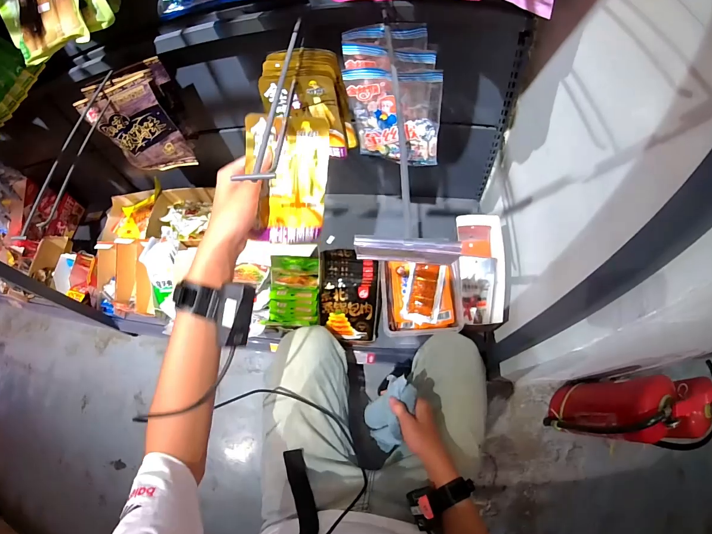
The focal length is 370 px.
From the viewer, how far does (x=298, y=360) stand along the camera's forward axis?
64.1 cm

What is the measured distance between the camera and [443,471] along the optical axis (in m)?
0.485

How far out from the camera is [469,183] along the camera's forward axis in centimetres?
88.8

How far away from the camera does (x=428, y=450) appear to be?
0.497 metres

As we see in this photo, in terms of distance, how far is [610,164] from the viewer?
369mm

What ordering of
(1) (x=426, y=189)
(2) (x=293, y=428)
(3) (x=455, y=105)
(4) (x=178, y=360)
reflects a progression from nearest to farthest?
(4) (x=178, y=360)
(2) (x=293, y=428)
(3) (x=455, y=105)
(1) (x=426, y=189)

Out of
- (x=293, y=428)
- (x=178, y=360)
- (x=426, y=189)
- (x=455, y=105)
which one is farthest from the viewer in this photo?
(x=426, y=189)

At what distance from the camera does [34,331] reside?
3.281ft

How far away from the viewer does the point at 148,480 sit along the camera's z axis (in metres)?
0.273

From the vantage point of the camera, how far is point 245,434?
90.8 centimetres

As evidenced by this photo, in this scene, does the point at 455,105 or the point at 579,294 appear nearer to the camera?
the point at 579,294

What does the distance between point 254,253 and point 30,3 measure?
0.648 m

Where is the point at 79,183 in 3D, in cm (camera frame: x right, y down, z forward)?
(-87.3, -28.0, 90.7)

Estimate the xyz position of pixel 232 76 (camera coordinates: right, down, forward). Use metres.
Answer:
(-0.211, -0.354, 0.579)

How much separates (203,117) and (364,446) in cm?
86.2

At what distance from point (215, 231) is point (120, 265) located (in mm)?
643

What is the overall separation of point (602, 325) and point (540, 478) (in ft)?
2.222

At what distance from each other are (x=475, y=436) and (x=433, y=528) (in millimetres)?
178

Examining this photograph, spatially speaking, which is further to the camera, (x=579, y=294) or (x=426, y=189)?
(x=426, y=189)

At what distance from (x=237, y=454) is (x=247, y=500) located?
0.148 metres

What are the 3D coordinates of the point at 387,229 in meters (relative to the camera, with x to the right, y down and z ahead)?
(0.082, -0.094, 0.922)

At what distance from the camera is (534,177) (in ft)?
2.075
